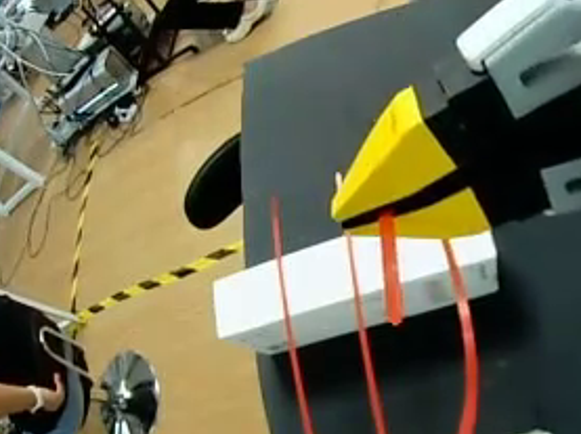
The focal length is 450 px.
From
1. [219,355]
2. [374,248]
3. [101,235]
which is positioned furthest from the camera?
[101,235]

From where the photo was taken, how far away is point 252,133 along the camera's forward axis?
2.313 feet

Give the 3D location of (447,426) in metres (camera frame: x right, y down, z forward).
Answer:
(0.152, 0.214, 0.395)

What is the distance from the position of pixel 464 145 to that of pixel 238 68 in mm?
2166

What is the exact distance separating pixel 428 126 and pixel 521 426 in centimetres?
38.4

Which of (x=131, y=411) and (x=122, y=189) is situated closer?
(x=131, y=411)

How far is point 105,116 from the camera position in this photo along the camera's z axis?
8.264 ft

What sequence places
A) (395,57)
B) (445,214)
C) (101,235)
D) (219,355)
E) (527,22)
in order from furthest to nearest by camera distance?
1. (101,235)
2. (219,355)
3. (395,57)
4. (445,214)
5. (527,22)

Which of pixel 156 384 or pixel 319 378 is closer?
pixel 319 378

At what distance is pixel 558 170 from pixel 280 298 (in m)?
0.329

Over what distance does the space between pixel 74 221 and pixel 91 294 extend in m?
0.534

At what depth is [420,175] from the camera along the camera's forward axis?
0.128m

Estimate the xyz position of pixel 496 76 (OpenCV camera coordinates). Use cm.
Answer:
(5.0, -3.9, 10.4)

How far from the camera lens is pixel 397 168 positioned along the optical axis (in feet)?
0.421

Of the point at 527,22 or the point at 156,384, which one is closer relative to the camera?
the point at 527,22

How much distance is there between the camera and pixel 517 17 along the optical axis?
0.323 ft

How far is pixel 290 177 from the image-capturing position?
2.057 ft

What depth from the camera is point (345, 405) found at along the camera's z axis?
45.4 cm

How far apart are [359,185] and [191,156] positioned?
1931 mm

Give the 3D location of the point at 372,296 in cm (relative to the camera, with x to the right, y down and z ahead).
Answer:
(7.3, 7.2, 39.2)

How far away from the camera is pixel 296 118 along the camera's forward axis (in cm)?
67.5

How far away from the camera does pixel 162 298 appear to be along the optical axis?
1.721 meters

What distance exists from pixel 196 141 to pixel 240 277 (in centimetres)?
166.9
